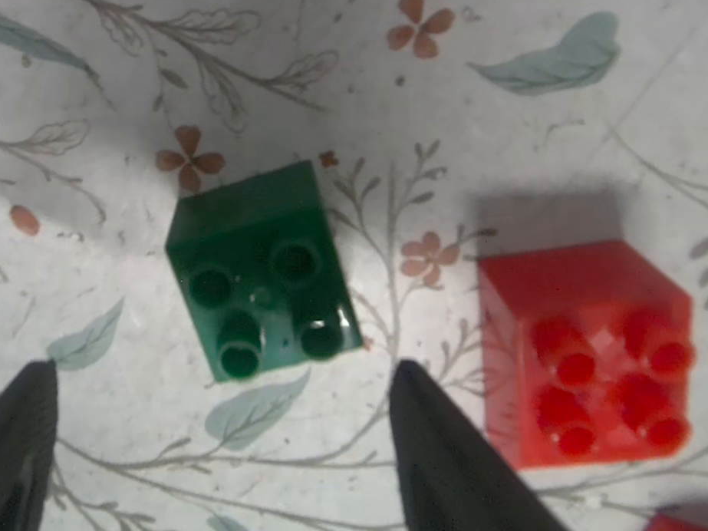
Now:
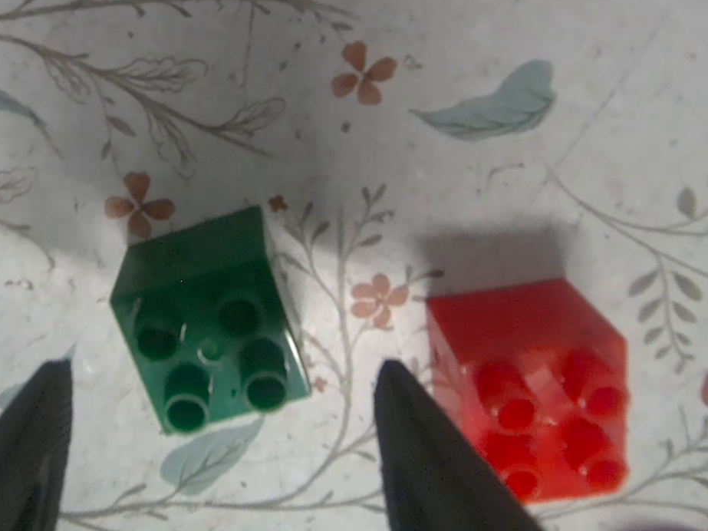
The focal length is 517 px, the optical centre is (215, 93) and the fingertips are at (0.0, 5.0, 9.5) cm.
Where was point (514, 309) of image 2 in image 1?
[569, 270]
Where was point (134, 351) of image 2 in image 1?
[187, 299]
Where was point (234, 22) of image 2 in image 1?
out of view
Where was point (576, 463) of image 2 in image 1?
[635, 424]
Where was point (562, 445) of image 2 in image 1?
[620, 406]
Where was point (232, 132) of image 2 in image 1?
[284, 85]
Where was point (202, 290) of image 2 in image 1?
[253, 241]
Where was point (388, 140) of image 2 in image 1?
[444, 94]
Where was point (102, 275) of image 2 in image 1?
[152, 229]
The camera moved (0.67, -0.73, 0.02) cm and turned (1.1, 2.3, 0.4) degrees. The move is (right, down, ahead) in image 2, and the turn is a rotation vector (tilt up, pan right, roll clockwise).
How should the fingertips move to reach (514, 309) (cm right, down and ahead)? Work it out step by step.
Same point in image 1: (569, 270)
Lens distortion: small
With the camera's turn undone = (569, 270) rotated by (-1.1, -2.3, -0.4) degrees = (543, 274)
Disparity in y = 274 - 309 = -35 px
Pixels from centre = 274 - 93 = 181 px
Depth = (focal length * move down - pixels from centre * move ahead) / disparity = (517 * (-0.73) - 181 * 0.02) / (-35) = (-377.41 - 3.62) / (-35) = -381.03 / (-35) = 10.9 cm
Right of the camera: about 6.3 cm
Down from the camera: about 4.3 cm
Offset = (right, down, depth) - fingertips = (6.3, 4.3, 10.9) - (0.0, 5.0, 9.5) = (6.3, -0.7, 1.4) cm
Would the fingertips close on that exact spot? no
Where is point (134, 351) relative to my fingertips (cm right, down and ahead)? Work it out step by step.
Same point in image 1: (187, 299)
Lens distortion: small
With the camera's turn undone = (187, 299) rotated by (-1.1, -2.3, -0.4) degrees = (167, 311)
Disparity in y = 311 - 351 = -40 px
Pixels from centre = 311 - 93 = 218 px
Depth = (focal length * move down - pixels from centre * move ahead) / disparity = (517 * (-0.73) - 218 * 0.02) / (-40) = (-377.41 - 4.36) / (-40) = -381.77 / (-40) = 9.5 cm
Right of the camera: about -1.5 cm
Down from the camera: about 4.5 cm
Offset = (right, down, depth) - fingertips = (-1.5, 4.5, 9.5) - (0.0, 5.0, 9.5) = (-1.5, -0.5, 0.0) cm
Would the fingertips close on that exact spot? yes
